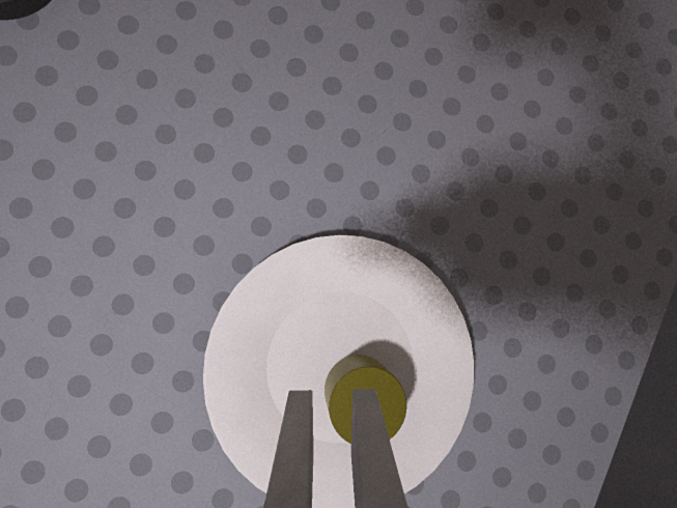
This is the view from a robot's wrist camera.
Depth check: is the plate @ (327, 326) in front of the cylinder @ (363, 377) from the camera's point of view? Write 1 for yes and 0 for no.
0
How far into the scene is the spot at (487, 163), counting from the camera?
0.329 meters
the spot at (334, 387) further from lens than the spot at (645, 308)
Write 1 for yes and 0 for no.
0
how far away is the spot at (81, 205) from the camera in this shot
0.293 meters
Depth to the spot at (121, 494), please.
0.283 meters
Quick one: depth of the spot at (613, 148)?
0.343 meters
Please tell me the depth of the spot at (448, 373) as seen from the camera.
0.301 meters
